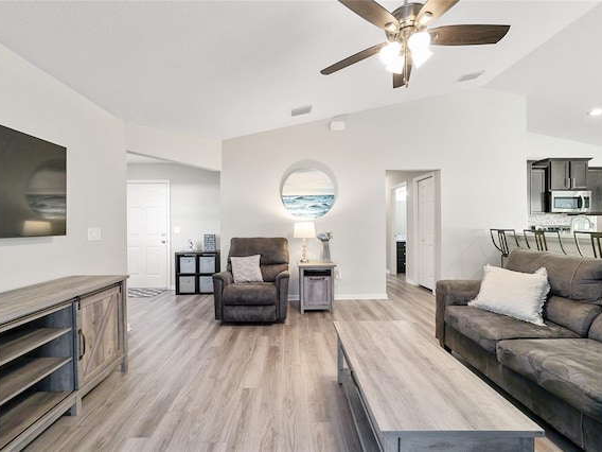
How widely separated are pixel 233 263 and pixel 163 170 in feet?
9.20

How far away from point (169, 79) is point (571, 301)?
12.2 feet

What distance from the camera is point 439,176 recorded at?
5.06 m

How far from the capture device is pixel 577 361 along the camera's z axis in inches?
66.0

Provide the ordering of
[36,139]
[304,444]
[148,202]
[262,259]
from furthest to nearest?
[148,202]
[262,259]
[36,139]
[304,444]

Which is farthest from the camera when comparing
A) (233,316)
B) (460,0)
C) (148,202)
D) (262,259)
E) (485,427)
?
(148,202)

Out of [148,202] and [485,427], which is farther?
[148,202]

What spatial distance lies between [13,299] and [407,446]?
2186 mm

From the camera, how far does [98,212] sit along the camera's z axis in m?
2.96

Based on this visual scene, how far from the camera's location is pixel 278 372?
8.22 ft

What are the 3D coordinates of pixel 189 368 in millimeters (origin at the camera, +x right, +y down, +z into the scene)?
(-960, 1220, 2567)

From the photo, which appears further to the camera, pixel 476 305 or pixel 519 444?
pixel 476 305

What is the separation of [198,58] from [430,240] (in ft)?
15.1

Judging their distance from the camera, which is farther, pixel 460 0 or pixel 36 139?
pixel 460 0

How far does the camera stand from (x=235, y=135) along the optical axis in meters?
4.72

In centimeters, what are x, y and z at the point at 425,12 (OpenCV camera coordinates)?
(76, -130, 188)

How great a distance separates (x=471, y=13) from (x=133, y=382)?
14.0 ft

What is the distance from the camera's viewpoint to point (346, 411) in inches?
79.0

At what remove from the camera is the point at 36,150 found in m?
2.11

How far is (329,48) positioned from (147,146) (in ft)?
8.01

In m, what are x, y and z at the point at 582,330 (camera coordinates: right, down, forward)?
(1.91, 0.71, 2.13)

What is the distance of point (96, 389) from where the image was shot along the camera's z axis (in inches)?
87.5

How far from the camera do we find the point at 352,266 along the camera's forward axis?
16.2 feet
